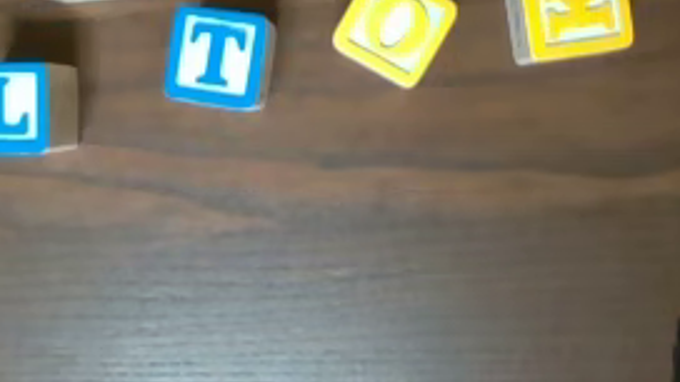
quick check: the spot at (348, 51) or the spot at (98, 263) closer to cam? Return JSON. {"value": "spot at (348, 51)"}
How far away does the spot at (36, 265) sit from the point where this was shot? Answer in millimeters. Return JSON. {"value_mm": 296}
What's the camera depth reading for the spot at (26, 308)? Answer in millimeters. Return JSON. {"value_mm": 298}
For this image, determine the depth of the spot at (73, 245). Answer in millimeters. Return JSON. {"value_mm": 295}
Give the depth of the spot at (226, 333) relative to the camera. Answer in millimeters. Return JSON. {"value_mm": 297}
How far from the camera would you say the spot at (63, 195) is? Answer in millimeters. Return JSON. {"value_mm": 293}
